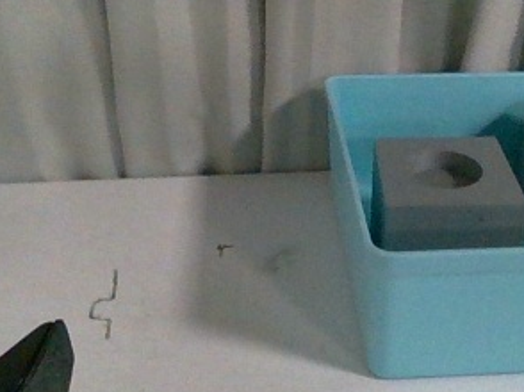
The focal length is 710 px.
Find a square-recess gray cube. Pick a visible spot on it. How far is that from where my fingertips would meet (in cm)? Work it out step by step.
Where the fingertips would meet: at (343, 329), depth ≈ 10.2 cm
Square-recess gray cube: at (446, 195), depth ≈ 44.9 cm
Forward = object depth − fingertip depth = 44.9 − 10.2 = 34.7 cm
Right of the fingertips ≈ 9.5 cm
Down from the fingertips ≈ -1.2 cm
Straight-line distance = √(forward² + right² + down²) = √(34.7² + 9.5² + (-1.2)²) = 36.0 cm
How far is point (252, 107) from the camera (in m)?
0.61
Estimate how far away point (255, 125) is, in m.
0.62
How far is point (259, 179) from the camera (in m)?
0.64
